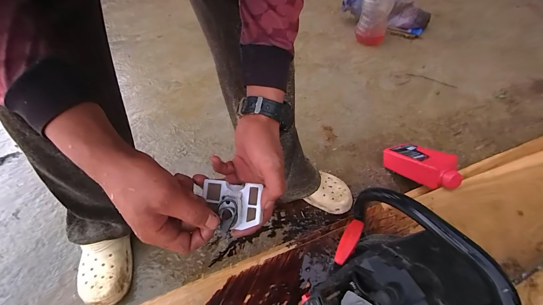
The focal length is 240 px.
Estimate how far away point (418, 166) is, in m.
0.664
